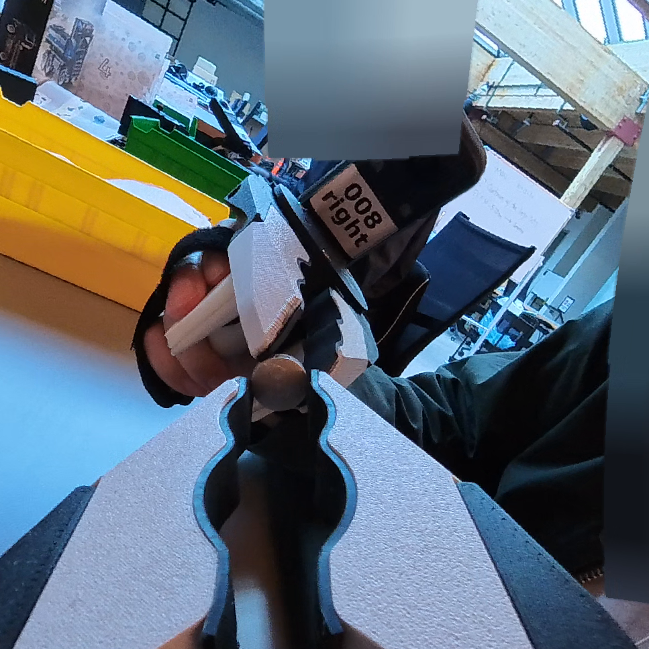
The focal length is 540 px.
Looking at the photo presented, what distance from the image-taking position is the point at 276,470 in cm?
38.1

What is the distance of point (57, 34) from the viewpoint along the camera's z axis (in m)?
1.197

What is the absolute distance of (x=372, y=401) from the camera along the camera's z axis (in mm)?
371

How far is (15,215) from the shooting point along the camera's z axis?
1.574 ft

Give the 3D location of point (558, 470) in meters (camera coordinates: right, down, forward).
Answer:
(0.146, 0.097, 0.340)

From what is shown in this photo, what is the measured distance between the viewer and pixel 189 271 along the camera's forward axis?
0.723ft

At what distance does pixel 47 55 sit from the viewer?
118.6 centimetres

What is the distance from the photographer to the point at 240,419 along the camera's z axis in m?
0.118

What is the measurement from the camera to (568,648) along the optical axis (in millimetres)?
63

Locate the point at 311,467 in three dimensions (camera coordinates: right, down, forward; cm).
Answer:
(-1.0, 10.3, 36.0)

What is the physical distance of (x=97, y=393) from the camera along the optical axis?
370 mm

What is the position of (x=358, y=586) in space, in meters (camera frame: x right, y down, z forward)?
(0.005, 0.038, 0.071)
